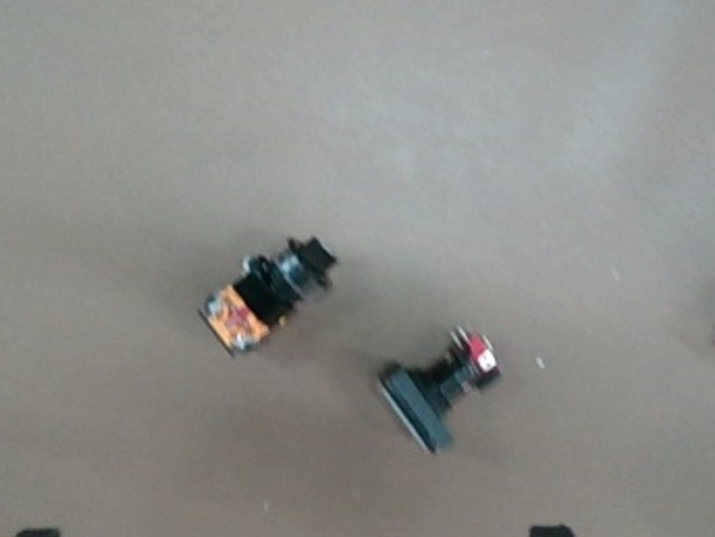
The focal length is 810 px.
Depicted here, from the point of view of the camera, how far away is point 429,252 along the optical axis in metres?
0.465

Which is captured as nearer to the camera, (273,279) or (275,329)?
(273,279)

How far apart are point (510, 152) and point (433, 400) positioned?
14.6cm

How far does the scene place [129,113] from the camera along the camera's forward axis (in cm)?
46.6

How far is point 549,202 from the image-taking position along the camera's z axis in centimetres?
46.0

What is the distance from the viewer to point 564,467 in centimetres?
47.1

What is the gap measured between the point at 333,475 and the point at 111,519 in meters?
0.139

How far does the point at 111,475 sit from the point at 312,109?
0.250 m

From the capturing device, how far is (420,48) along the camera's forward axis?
17.98 inches

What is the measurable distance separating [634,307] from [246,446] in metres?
0.241

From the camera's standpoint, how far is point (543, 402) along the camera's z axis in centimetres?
46.9

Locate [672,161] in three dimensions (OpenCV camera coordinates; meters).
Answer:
(0.178, -0.061, 0.455)

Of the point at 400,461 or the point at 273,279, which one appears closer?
the point at 273,279

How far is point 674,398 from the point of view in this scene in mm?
465

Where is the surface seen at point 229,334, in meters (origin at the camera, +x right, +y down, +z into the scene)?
(-0.071, 0.036, 0.448)

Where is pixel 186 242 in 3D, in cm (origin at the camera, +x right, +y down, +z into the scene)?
(-10.1, -1.5, 47.1)

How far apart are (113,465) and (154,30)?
25.9cm

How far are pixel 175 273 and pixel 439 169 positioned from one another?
0.543 feet

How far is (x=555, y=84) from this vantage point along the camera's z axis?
455mm

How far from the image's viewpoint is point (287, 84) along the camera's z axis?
461 mm

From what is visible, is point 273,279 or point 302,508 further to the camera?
point 302,508
